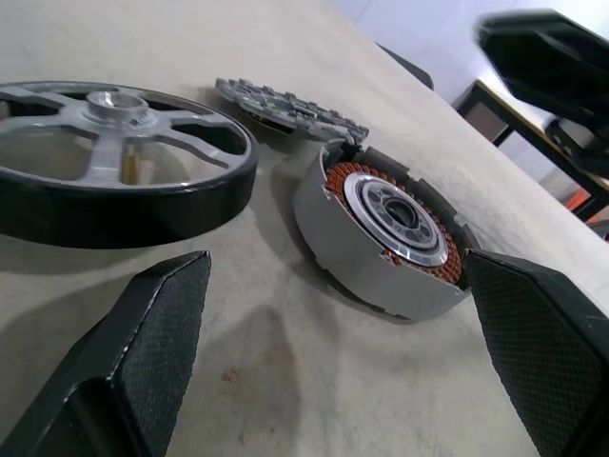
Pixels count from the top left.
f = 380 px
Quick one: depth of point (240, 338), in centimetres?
11.4 centimetres
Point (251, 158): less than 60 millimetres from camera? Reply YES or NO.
NO
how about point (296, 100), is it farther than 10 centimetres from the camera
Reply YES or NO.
YES
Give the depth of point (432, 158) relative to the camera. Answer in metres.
0.368 metres
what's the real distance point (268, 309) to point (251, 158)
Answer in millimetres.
52 millimetres
